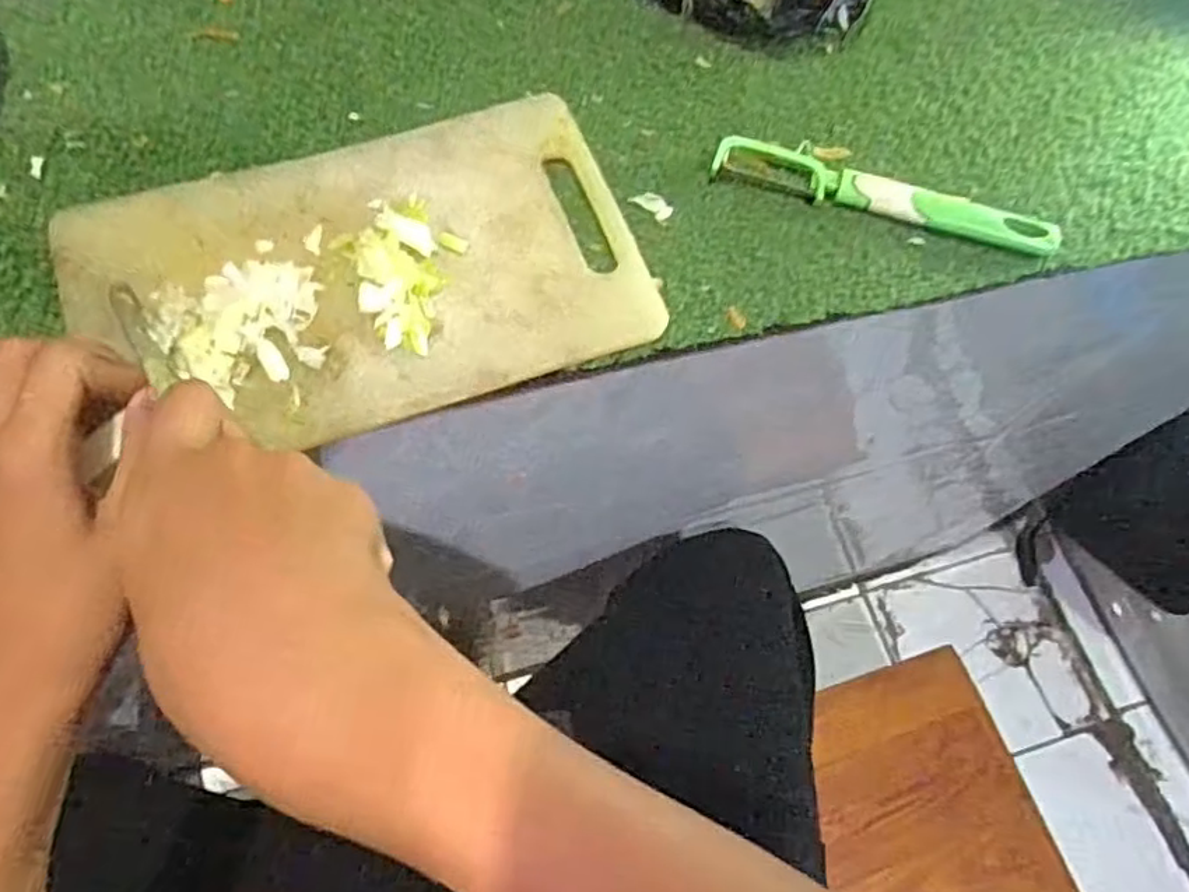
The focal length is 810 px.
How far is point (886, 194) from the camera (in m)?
0.393
